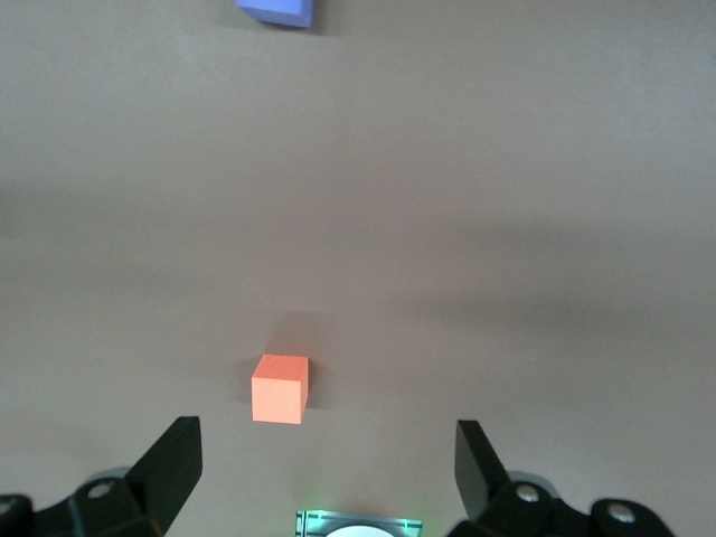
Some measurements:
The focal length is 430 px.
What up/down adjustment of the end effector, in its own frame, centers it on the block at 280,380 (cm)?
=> 11.6 down
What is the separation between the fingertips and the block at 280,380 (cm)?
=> 38.1
